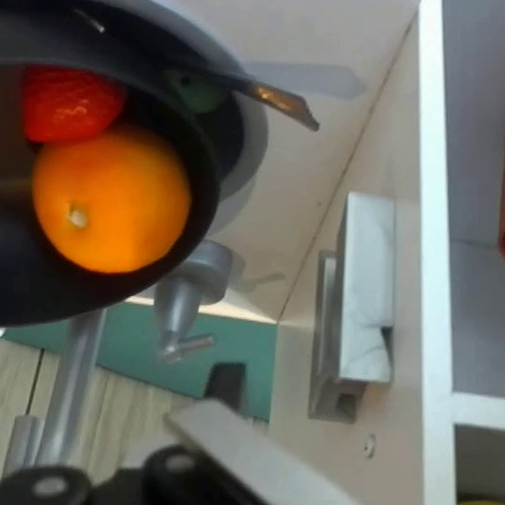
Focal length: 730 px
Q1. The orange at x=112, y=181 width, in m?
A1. Approx. 0.074 m.

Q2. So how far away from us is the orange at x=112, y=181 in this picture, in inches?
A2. Approx. 12.9 in.

